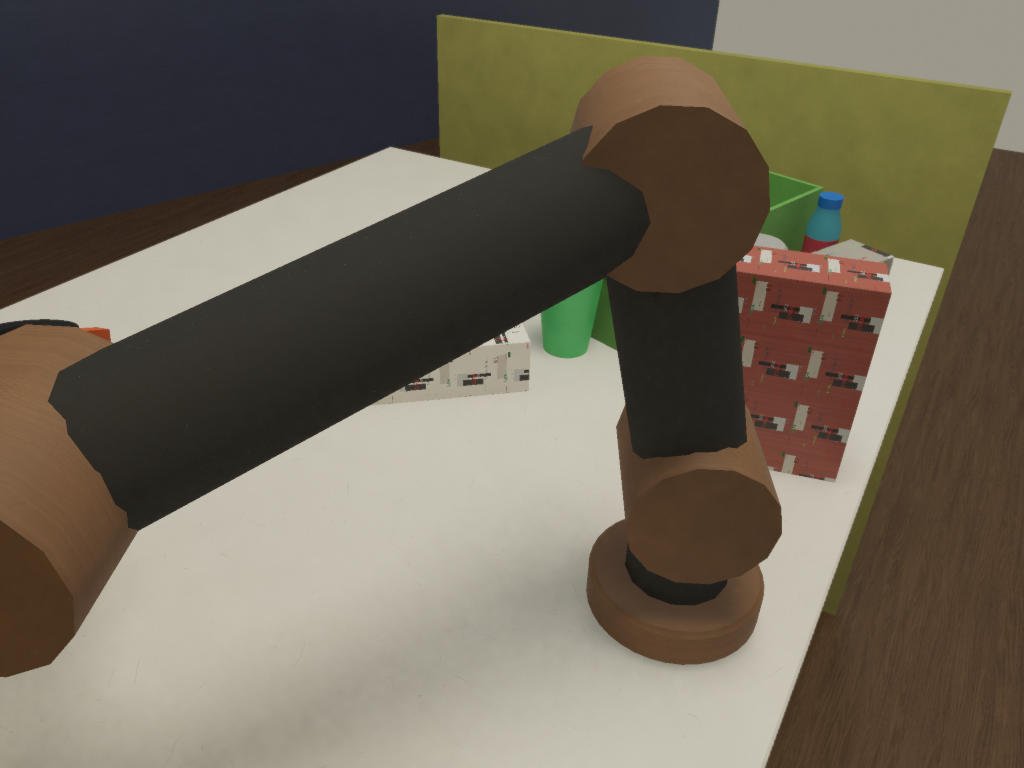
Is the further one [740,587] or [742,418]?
[740,587]

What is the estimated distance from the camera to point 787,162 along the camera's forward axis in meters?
1.437

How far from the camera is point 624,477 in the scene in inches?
23.24

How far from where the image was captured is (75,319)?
40.51 inches

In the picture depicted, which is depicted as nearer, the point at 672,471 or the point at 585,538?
the point at 672,471

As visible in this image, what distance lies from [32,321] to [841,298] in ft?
2.044

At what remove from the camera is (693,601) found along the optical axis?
61.8cm

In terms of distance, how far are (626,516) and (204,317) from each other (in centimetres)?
30.9

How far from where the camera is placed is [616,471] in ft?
2.644

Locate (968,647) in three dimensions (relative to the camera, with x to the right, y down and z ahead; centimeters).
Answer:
(95.9, 55.4, 176.8)

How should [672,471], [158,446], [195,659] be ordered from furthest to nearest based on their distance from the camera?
[195,659], [672,471], [158,446]

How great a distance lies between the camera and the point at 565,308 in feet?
3.068

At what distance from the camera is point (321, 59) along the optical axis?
399.3cm

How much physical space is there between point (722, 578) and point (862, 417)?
39.7cm

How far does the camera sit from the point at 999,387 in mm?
2628

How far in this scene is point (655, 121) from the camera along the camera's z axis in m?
0.414

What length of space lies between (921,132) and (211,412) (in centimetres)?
129.1

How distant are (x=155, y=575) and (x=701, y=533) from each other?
435 millimetres

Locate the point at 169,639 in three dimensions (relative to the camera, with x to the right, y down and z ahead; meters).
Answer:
(-0.255, 0.190, 0.627)

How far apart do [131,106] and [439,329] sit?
365.1 centimetres

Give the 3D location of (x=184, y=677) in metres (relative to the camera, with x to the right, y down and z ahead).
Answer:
(-0.233, 0.209, 0.599)

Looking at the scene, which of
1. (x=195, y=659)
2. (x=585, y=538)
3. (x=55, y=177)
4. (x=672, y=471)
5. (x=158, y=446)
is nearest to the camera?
(x=158, y=446)
